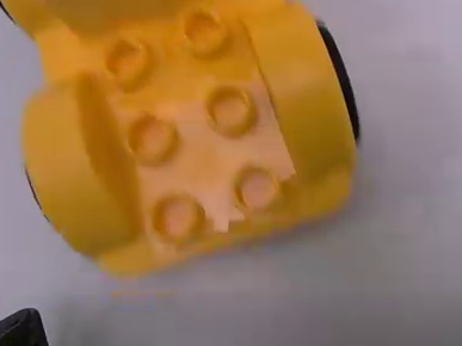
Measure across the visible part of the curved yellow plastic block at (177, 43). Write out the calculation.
True span ≈ 5.4 cm
Edge pixels: (46, 79), (305, 10)
Span in pixels = √((305 - 46)² + (79 - 10)²) = 268 px
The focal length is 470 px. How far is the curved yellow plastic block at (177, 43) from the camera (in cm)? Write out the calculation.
Depth = focal length · true span / span in pixels = 470 · 5.4 / 268 = 9.5 cm
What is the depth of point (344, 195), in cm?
9.0
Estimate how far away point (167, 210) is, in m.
0.09
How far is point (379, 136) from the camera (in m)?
0.11
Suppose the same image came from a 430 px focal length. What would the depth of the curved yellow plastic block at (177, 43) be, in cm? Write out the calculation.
Depth = focal length · true span / span in pixels = 430 · 5.4 / 268 = 8.7 cm
